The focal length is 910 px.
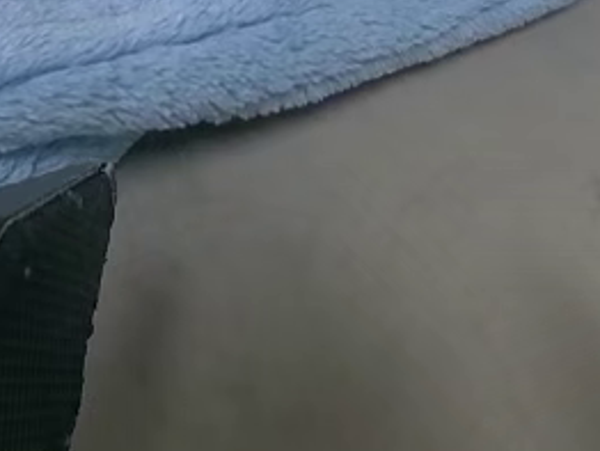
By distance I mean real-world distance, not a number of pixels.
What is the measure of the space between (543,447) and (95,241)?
0.090 meters

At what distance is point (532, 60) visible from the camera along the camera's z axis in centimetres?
20.3

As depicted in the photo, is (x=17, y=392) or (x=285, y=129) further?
(x=285, y=129)

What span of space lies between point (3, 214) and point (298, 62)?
9.9 cm

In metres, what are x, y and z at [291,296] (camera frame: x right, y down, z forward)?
(-0.001, 0.012, 0.160)

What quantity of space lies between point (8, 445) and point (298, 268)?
9.2 cm

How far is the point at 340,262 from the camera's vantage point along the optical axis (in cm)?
16.6

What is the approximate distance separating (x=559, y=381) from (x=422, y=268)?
3.1 centimetres

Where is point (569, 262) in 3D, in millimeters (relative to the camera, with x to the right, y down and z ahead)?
(52, 7, 175)

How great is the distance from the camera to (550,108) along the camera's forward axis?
19.6cm

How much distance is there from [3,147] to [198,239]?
3.8cm

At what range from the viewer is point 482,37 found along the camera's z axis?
19.5cm

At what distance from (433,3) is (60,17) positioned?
78mm

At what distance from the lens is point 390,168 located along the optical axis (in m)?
0.179

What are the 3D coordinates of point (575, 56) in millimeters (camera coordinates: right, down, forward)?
(65, -40, 207)

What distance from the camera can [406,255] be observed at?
0.169 m

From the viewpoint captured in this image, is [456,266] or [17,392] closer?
[17,392]

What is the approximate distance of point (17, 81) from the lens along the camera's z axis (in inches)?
5.49

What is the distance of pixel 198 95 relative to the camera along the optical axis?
15.8 cm

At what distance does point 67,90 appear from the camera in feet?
0.470

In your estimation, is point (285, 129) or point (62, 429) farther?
point (285, 129)
